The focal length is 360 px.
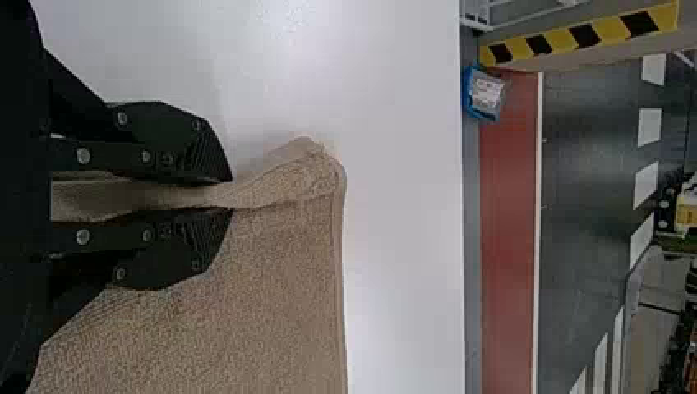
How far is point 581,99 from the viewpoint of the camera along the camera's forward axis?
3.272 m

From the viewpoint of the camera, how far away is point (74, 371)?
16.6 centimetres

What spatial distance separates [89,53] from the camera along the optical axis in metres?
0.156

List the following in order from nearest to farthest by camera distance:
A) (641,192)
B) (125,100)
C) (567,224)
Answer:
(125,100) → (567,224) → (641,192)

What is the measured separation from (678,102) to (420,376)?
10.666 metres

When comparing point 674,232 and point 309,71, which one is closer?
point 309,71

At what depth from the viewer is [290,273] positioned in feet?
0.788

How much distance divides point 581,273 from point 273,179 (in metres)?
4.351

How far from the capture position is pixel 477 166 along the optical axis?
2028 millimetres

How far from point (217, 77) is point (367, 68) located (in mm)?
117

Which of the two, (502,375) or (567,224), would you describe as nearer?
(502,375)

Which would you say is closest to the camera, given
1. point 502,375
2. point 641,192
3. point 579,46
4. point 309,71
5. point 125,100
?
point 125,100

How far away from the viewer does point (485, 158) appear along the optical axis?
2092 mm

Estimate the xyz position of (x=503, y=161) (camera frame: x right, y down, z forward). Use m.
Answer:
(0.988, -0.216, 2.263)

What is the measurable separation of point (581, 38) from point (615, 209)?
398.2 centimetres

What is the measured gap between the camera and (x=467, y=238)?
201.1 centimetres

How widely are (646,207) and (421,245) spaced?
780.1 centimetres

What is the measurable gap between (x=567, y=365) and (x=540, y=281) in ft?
4.761

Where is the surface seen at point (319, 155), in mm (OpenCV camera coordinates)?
(-20, -27, 242)

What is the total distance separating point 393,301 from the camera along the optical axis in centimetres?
30.9

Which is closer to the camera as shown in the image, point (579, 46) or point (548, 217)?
point (579, 46)

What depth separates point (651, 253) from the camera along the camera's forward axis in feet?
21.337

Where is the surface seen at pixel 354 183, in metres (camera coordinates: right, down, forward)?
(0.004, -0.009, 0.268)
